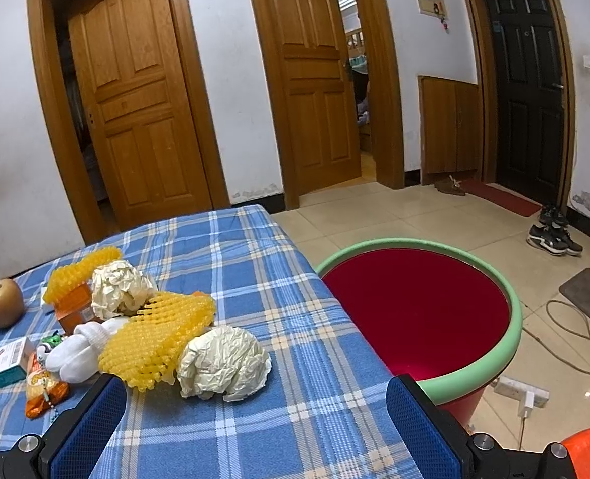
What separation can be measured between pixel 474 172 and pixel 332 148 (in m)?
1.35

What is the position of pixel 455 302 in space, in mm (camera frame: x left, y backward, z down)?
(-215, -369, 75)

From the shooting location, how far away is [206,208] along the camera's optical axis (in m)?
2.09

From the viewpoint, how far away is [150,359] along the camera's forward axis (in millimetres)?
159

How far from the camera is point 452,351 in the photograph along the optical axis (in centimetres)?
38.8

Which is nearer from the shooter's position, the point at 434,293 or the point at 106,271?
the point at 106,271

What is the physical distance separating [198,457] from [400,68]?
2.44m

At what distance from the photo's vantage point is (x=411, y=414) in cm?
8.3

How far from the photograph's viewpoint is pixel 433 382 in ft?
0.63

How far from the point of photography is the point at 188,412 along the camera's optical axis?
0.18m

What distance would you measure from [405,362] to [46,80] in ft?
6.92

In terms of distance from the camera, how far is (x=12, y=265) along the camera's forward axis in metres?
1.47

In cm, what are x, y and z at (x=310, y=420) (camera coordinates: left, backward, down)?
(-1.2, -16.7, 10.9)

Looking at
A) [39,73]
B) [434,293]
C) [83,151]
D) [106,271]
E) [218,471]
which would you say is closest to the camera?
[218,471]

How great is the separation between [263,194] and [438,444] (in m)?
1.98

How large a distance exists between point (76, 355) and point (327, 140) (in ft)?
7.85

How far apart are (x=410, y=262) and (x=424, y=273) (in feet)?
0.08

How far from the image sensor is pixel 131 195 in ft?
6.65

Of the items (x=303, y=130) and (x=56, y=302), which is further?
(x=303, y=130)

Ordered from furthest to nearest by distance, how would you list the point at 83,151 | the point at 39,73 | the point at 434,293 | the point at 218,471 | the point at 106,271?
the point at 83,151, the point at 39,73, the point at 434,293, the point at 106,271, the point at 218,471

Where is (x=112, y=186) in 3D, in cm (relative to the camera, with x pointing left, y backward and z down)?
(131.4, -198.4, -43.3)

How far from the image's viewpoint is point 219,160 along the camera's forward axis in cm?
180.4

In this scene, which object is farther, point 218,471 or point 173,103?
point 173,103
